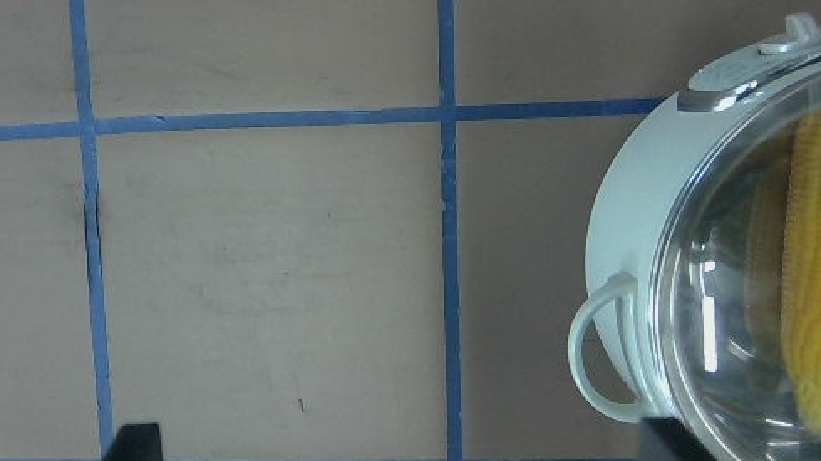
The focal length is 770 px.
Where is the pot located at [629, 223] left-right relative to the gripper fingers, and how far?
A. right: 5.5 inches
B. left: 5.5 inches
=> A
